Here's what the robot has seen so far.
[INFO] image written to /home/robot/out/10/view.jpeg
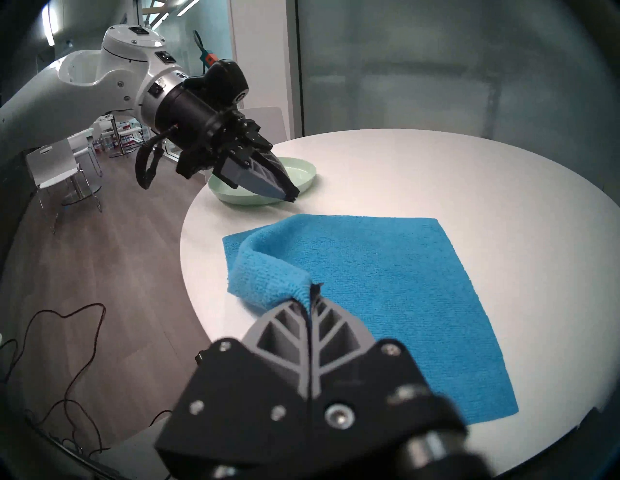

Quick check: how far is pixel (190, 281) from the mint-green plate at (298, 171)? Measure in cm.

29.7

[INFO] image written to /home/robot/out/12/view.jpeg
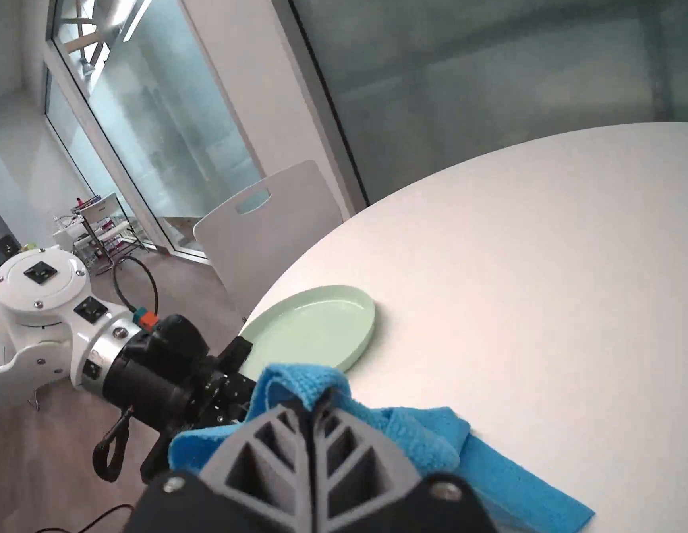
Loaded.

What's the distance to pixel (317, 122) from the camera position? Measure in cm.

130.4

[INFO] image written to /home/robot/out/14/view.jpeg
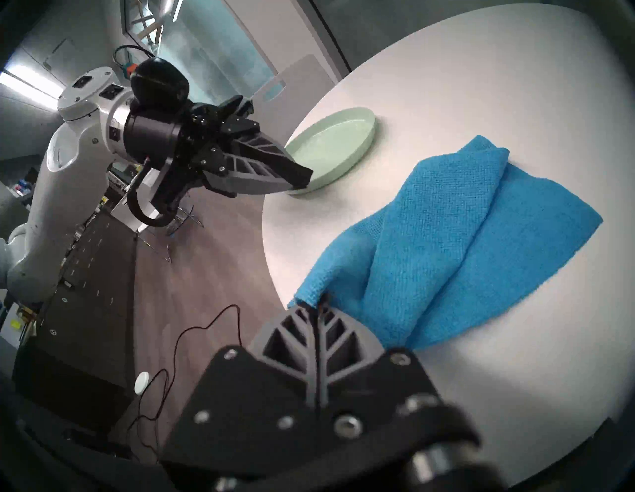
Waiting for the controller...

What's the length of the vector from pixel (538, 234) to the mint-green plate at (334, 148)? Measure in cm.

29.0

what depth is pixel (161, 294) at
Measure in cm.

219.8

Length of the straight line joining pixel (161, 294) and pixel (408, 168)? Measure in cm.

257.7

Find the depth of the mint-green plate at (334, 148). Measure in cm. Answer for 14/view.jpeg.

36.5

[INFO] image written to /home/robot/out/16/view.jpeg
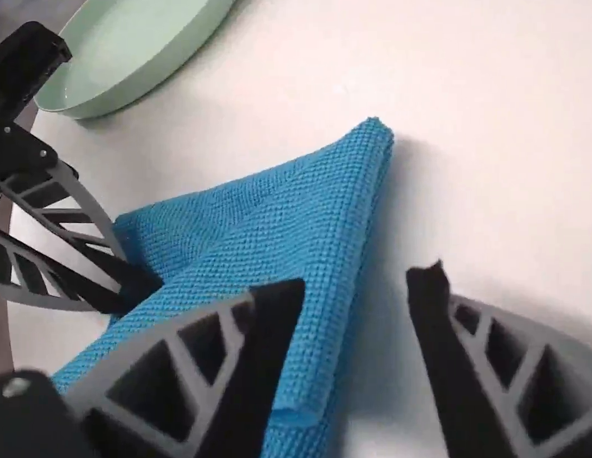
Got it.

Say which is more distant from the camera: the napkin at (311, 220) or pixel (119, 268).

pixel (119, 268)

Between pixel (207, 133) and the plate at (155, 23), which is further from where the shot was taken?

plate at (155, 23)

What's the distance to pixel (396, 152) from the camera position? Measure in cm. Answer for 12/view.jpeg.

126.1

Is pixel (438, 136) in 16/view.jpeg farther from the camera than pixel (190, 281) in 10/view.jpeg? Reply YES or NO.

NO

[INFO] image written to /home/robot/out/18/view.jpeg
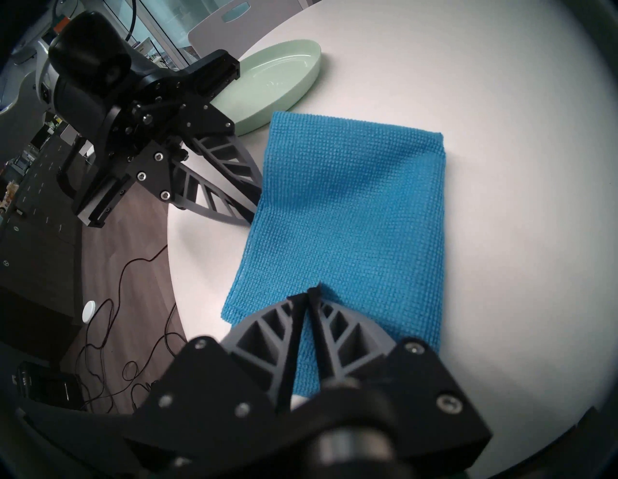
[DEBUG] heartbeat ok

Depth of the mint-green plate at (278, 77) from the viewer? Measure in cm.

28.5

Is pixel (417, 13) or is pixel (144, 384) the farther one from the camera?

pixel (144, 384)

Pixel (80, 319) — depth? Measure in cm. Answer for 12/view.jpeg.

27.3

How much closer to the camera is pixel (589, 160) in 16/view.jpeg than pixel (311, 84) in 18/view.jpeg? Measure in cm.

8.4

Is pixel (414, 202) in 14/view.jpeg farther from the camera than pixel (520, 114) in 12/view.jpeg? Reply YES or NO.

NO

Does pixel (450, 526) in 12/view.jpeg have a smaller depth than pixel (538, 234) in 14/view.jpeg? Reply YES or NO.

YES

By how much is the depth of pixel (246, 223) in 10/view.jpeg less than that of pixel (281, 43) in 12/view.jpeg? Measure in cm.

89.1

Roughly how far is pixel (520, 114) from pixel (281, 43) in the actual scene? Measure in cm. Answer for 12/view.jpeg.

75.4

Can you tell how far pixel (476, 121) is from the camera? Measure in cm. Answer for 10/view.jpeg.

73.9

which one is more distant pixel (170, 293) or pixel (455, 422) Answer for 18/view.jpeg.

pixel (170, 293)

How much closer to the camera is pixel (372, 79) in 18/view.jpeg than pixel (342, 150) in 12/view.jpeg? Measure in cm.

116.1

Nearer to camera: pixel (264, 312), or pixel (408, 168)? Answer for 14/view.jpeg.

pixel (408, 168)

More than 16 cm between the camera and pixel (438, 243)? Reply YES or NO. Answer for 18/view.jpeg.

NO

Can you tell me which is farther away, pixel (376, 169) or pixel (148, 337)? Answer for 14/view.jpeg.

pixel (148, 337)

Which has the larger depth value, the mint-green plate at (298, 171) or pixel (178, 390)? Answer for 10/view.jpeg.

pixel (178, 390)

